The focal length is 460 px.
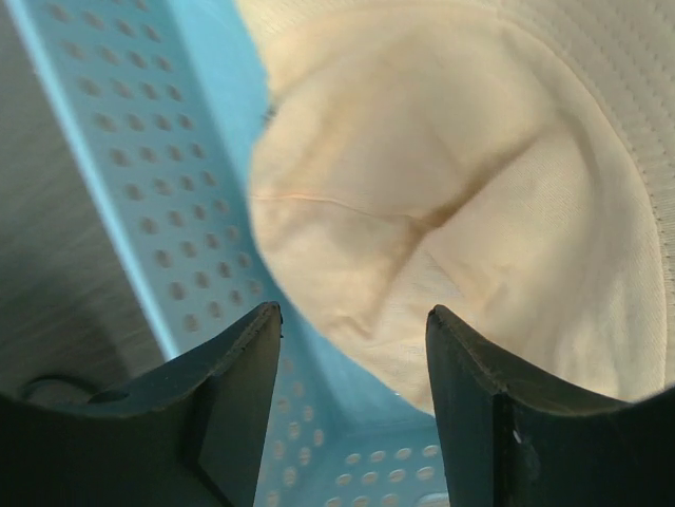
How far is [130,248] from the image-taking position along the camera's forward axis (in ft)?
0.59

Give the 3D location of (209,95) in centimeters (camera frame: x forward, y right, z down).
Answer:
(24.4, -6.7, -8.3)

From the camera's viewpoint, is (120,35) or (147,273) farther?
(120,35)

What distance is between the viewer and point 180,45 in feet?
0.78

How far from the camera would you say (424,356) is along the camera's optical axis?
8.04 inches

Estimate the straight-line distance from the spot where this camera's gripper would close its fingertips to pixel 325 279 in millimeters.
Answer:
64

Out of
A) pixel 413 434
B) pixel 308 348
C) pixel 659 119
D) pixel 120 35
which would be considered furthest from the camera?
pixel 308 348

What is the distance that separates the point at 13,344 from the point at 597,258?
0.41 meters

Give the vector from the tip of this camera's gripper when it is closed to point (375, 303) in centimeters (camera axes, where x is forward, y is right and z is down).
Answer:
(5.8, 1.3, 0.3)

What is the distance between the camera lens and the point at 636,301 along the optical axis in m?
0.18

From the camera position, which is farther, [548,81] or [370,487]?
[370,487]

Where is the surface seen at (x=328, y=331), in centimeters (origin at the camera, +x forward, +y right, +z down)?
(22.6, -0.4, 3.8)

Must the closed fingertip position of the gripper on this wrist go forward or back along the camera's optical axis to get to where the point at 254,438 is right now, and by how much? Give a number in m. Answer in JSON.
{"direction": "back", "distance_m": 0.036}

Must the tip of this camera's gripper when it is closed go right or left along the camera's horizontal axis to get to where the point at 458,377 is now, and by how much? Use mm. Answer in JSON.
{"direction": "right", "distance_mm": 22}

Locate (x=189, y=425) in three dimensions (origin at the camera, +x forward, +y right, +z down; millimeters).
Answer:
(71, -23, 27)

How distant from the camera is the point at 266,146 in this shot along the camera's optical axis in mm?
207

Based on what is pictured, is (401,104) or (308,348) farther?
(308,348)

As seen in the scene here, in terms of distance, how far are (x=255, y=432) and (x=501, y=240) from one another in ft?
0.43

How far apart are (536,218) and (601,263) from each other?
1.32 inches

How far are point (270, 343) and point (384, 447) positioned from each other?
133 mm

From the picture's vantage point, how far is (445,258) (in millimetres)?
198

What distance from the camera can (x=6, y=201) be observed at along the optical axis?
0.33 m

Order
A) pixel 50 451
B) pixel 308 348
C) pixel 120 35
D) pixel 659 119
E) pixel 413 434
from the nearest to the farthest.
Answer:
pixel 50 451 < pixel 659 119 < pixel 120 35 < pixel 413 434 < pixel 308 348

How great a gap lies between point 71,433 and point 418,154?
180 millimetres

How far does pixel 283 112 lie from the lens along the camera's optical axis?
0.675 ft

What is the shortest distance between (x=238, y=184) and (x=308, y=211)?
0.06 m

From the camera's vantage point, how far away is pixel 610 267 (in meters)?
0.19
